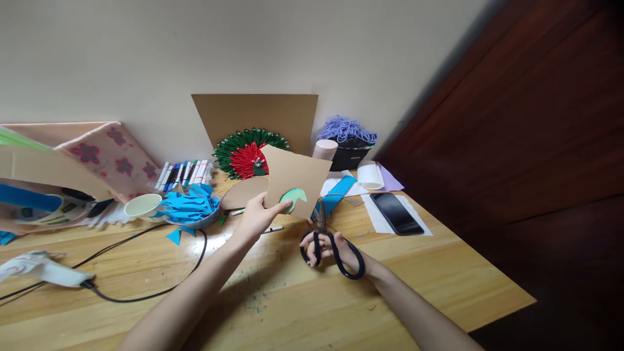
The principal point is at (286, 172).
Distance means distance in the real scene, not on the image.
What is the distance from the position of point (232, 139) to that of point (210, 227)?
0.316m

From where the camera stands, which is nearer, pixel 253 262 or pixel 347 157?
pixel 253 262

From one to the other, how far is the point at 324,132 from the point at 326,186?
22.8 centimetres

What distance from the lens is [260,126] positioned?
442 millimetres

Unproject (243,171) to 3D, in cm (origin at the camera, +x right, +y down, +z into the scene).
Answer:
(-14.1, -0.5, 50.1)

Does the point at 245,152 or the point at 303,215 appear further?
the point at 245,152

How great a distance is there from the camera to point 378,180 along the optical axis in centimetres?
49.5

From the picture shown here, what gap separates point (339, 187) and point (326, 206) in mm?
110

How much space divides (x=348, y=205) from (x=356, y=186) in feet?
0.317

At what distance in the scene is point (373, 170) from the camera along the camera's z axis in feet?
1.765

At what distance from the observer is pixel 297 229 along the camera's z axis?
0.373 meters

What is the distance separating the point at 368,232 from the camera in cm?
38.0

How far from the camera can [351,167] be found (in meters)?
0.554

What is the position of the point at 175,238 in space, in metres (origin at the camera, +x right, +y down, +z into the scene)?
(-0.256, 0.200, 0.352)

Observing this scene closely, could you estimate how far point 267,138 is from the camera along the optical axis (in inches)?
18.43

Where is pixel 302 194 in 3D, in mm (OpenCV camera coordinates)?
(28, 56, 294)

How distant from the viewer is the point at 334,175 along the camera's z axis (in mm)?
539

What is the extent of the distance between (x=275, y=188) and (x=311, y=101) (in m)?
0.329

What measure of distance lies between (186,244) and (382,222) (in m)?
0.479

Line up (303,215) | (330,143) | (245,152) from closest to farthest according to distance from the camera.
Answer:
(303,215) < (330,143) < (245,152)

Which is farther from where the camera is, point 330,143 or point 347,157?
point 347,157

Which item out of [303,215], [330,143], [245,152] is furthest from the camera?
[245,152]

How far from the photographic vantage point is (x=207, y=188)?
0.377m
